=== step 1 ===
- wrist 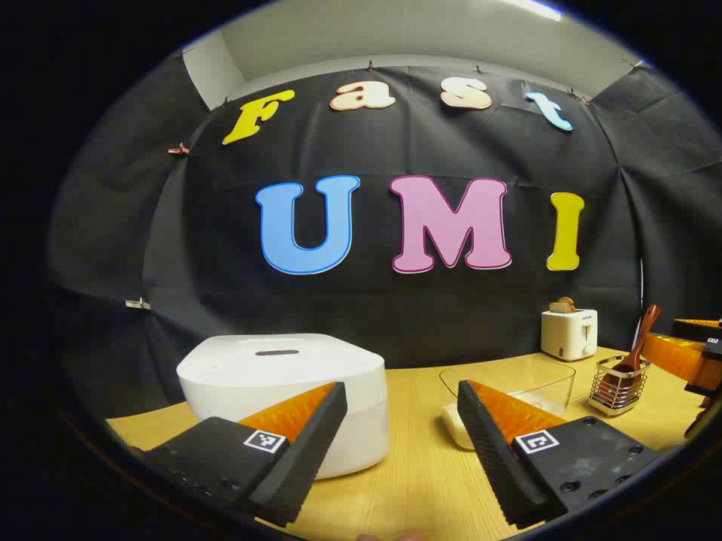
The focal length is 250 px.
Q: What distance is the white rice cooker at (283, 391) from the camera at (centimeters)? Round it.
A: The white rice cooker at (283, 391) lies at roughly 17 cm from the camera.
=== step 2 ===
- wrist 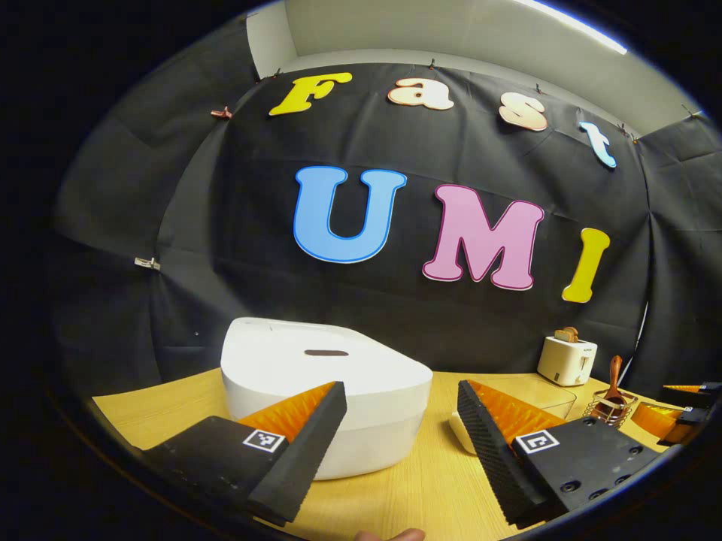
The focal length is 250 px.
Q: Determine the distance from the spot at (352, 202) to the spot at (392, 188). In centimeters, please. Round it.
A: The distance from the spot at (352, 202) to the spot at (392, 188) is 12 cm.
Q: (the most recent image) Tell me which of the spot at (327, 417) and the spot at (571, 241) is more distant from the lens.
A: Comparing the spot at (327, 417) with the spot at (571, 241), the object at greater depth is the spot at (571, 241).
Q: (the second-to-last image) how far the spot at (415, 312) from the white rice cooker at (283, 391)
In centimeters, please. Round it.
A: Measured in 3D, the distance from the spot at (415, 312) to the white rice cooker at (283, 391) is 54 cm.
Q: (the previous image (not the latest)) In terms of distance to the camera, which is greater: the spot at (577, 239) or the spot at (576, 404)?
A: Depth comparison of the spot at (577, 239) and the spot at (576, 404): the farther is the spot at (577, 239).
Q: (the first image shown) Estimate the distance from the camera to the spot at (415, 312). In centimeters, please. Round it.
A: The camera is separated from the spot at (415, 312) by 66 cm.
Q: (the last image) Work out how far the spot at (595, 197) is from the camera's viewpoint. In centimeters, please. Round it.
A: The camera sees the spot at (595, 197) at a depth of 50 cm.
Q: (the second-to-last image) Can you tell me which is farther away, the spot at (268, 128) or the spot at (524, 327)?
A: Of the pair the spot at (268, 128) and the spot at (524, 327), the one farther out is the spot at (268, 128).
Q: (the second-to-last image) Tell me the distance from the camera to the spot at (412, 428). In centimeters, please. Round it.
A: The camera is separated from the spot at (412, 428) by 33 cm.
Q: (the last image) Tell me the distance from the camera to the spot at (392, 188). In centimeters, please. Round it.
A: The picture puts the spot at (392, 188) at a depth of 63 cm.
